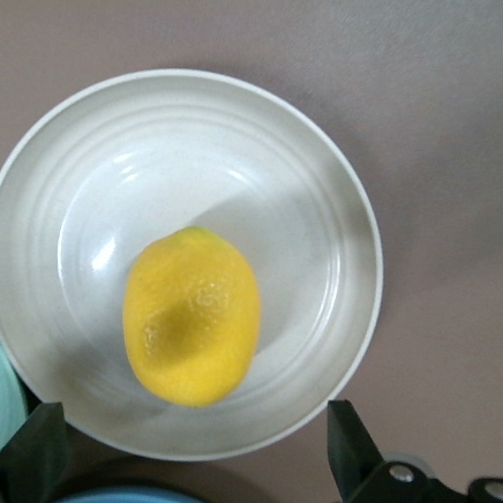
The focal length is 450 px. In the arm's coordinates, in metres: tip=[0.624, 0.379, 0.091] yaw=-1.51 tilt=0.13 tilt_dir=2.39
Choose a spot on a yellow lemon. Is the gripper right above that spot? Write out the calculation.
Yellow lemon: at (192, 316)
Going straight down, the gripper lands at: (203, 383)
Gap right in the image ≈ -0.004 m
Gap up in the image ≈ 0.028 m
Image right, in the arm's axes = (cos(yaw), sin(yaw)) = (cos(-1.51), sin(-1.51)) = (0.061, -0.998)
Image up, in the arm's axes = (-sin(yaw), cos(yaw)) = (0.998, 0.061)
Move = gap right × image right + gap up × image up = -0.004 × (0.061, -0.998) + 0.028 × (0.998, 0.061) = (0.028, 0.006) m
Goal = tip + move = (0.624, 0.379) + (0.028, 0.006) = (0.652, 0.385) m
Length of the move = √(0.028² + 0.006²) = 0.029 m
Lined up (within 0.02 m)? 0.029 ≥ 0.02, so no
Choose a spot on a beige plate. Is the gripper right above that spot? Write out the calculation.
Beige plate: at (292, 196)
Going straight down, the gripper lands at: (203, 383)
Gap right in the image ≈ 0.038 m
Gap up in the image ≈ 0.070 m
Image right, in the arm's axes = (cos(yaw), sin(yaw)) = (cos(-1.51), sin(-1.51)) = (0.061, -0.998)
Image up, in the arm's axes = (-sin(yaw), cos(yaw)) = (0.998, 0.061)
Move = gap right × image right + gap up × image up = 0.038 × (0.061, -0.998) + 0.070 × (0.998, 0.061) = (0.072, -0.034) m
Goal = tip + move = (0.624, 0.379) + (0.072, -0.034) = (0.696, 0.345) m
Length of the move = √(0.072² + (-0.034)²) = 0.080 m
Lined up (within 0.02 m)? 0.080 ≥ 0.02, so no
